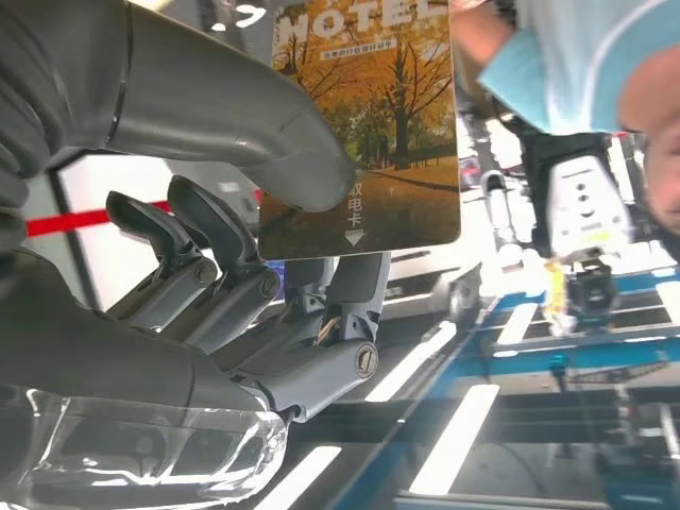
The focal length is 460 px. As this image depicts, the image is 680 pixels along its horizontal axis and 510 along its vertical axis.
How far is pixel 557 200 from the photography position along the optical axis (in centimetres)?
185.4

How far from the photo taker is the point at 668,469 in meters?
1.779

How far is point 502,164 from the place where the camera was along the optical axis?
1.970 metres

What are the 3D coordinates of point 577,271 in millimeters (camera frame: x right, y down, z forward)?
(1010, 71, 1942)

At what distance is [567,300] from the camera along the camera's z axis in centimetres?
196.9

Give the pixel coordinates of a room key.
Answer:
[367, 126]

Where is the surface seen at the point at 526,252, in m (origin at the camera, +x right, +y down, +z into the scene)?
(0.820, -0.011, 2.013)

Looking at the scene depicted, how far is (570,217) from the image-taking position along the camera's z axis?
1.855m

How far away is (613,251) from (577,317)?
12.77 inches

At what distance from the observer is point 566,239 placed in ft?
6.142

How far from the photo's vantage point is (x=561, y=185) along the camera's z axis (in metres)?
1.843

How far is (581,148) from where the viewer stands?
184.3cm
